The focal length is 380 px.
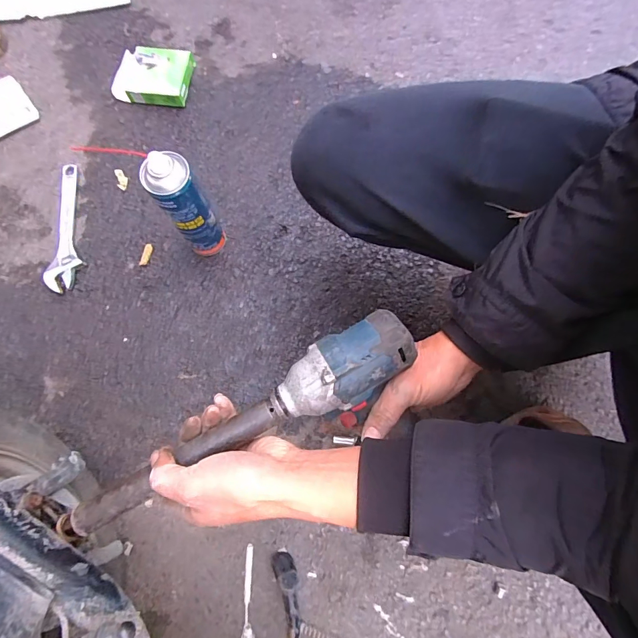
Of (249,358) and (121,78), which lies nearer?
(249,358)

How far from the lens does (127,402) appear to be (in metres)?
0.603

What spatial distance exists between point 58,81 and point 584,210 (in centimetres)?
92.3

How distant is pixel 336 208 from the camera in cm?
39.8

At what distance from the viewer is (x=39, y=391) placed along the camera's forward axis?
0.602 metres

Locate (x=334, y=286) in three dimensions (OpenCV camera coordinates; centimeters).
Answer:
(2.7, -5.6, 65.0)

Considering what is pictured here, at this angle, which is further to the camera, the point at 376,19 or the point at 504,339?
the point at 376,19

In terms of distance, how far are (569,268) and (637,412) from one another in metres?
0.132

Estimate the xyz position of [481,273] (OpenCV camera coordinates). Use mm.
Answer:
(152, -43, 350)

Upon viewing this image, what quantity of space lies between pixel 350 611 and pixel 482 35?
1067 mm

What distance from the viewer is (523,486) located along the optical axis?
26.3cm

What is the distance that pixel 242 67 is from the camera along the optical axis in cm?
75.4

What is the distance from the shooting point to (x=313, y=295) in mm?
647

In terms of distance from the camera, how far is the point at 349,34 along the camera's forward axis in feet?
2.537

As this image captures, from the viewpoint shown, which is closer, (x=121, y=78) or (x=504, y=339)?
(x=504, y=339)

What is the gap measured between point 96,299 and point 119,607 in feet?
1.569

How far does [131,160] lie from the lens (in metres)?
0.697

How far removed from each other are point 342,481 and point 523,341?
0.199 m

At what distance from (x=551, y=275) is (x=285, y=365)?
409 millimetres

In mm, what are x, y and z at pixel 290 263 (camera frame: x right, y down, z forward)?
(-50, -98, 659)

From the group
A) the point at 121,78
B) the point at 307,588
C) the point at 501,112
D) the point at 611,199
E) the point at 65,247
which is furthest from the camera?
the point at 121,78

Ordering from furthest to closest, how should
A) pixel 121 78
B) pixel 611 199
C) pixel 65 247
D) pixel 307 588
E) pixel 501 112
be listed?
1. pixel 121 78
2. pixel 65 247
3. pixel 307 588
4. pixel 501 112
5. pixel 611 199

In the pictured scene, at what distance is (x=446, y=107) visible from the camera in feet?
1.139
